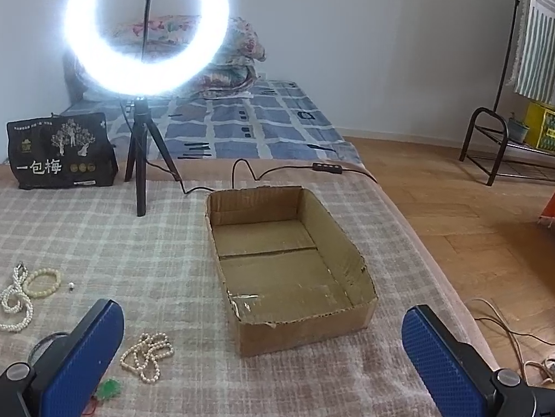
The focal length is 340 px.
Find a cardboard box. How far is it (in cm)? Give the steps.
Location: (298, 284)
Edge pixels: (221, 277), (354, 245)
Apparent size = sqrt((354 - 221)**2 + (277 - 245)**2) = 137 px
Physical size ~ 18.4 cm
Distance = focal length * physical size / apparent size = 340 * 18.4 / 137 = 45.7 cm
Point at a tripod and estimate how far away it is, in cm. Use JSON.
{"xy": [143, 123], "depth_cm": 55.6}
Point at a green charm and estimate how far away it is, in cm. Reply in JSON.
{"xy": [109, 388], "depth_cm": 29.0}
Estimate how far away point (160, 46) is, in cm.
111.4
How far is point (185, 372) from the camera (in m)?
0.323
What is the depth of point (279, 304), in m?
0.410
